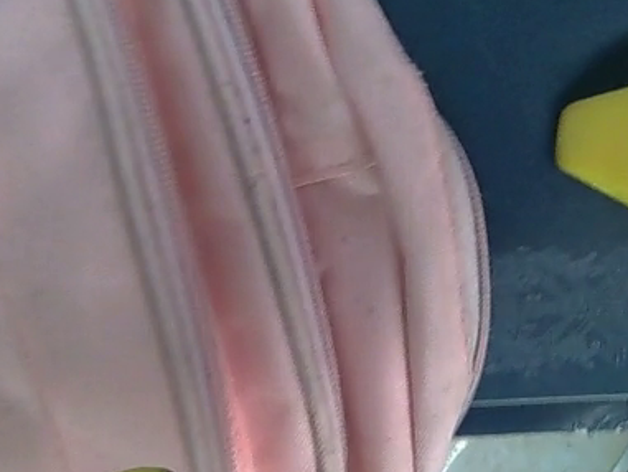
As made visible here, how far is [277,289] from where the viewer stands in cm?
15.0

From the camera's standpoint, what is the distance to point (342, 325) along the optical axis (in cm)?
15.4

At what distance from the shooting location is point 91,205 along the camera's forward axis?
143 millimetres

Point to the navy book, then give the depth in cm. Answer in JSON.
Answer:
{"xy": [515, 65], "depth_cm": 14.9}

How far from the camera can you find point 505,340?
16.0 cm

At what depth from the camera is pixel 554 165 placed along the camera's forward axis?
150mm

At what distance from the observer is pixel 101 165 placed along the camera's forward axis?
5.66 inches

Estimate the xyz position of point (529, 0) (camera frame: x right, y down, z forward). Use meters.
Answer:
(0.049, -0.054, 0.146)

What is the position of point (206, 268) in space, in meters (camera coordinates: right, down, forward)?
(-0.024, 0.008, 0.153)

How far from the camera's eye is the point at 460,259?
0.149 metres

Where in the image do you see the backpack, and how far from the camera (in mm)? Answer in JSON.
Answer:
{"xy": [103, 230], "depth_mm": 143}

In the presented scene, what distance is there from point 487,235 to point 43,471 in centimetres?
11.2

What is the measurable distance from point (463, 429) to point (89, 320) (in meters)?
0.098

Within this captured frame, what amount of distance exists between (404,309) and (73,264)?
73 mm

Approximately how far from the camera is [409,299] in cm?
14.8
